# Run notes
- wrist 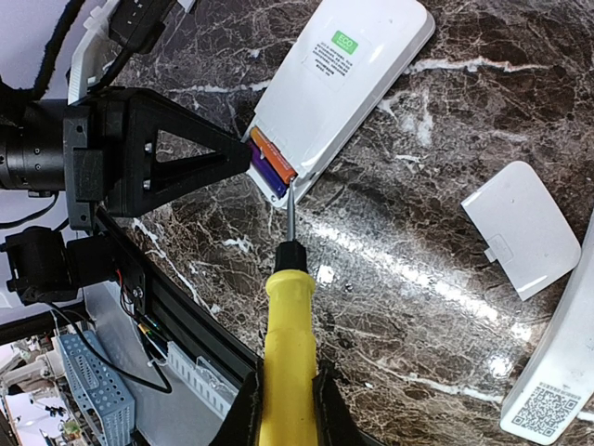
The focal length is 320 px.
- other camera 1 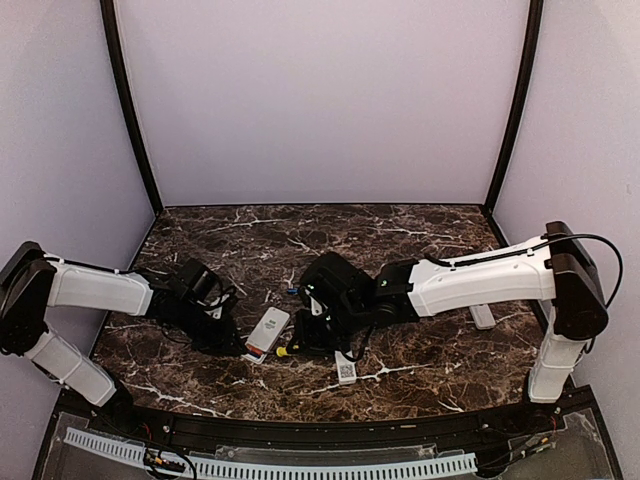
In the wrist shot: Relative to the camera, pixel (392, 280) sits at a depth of 16.2 centimetres.
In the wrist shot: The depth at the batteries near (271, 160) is 18.0 centimetres.
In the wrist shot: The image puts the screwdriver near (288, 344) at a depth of 9.4 centimetres.
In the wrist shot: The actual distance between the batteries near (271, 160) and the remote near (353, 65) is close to 7.1 centimetres.
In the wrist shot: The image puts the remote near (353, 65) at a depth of 13.6 centimetres.
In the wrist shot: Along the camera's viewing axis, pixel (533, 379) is 10.1 centimetres out.
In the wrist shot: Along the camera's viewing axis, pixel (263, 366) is 9.0 centimetres out.
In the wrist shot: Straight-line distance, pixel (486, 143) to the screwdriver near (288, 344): 11.9 centimetres.
